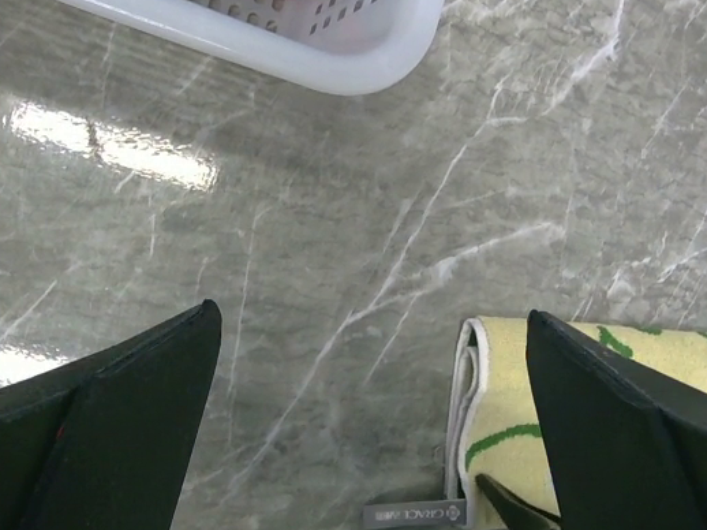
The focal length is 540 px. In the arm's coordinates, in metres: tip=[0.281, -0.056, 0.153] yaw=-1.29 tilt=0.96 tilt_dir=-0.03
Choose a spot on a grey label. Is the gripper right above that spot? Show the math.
Grey label: at (423, 512)
Where the gripper would land: (274, 293)
Gap right in the image ≈ 0.086 m
Gap up in the image ≈ -0.126 m
Image right, in the arm's axes = (cos(yaw), sin(yaw)) = (cos(-1.29), sin(-1.29)) = (0.277, -0.961)
Image up, in the arm's axes = (-sin(yaw), cos(yaw)) = (0.961, 0.277)
Move = gap right * image right + gap up * image up = 0.086 * (0.277, -0.961) + (-0.126) * (0.961, 0.277) = (-0.097, -0.118) m
Goal = tip + move = (0.281, -0.056) + (-0.097, -0.118) = (0.184, -0.174) m
Length of the move = sqrt((-0.097)^2 + (-0.118)^2) = 0.153 m
Lined up (within 0.02 m)? 0.153 >= 0.02, so no
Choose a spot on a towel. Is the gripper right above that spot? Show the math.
Towel: at (493, 430)
Where the gripper would land: (274, 293)
Gap right in the image ≈ 0.128 m
Gap up in the image ≈ -0.083 m
Image right, in the arm's axes = (cos(yaw), sin(yaw)) = (cos(-1.29), sin(-1.29)) = (0.277, -0.961)
Image up, in the arm's axes = (-sin(yaw), cos(yaw)) = (0.961, 0.277)
Move = gap right * image right + gap up * image up = 0.128 * (0.277, -0.961) + (-0.083) * (0.961, 0.277) = (-0.044, -0.146) m
Goal = tip + move = (0.281, -0.056) + (-0.044, -0.146) = (0.237, -0.202) m
Length of the move = sqrt((-0.044)^2 + (-0.146)^2) = 0.152 m
Lined up (within 0.02 m)? 0.152 >= 0.02, so no
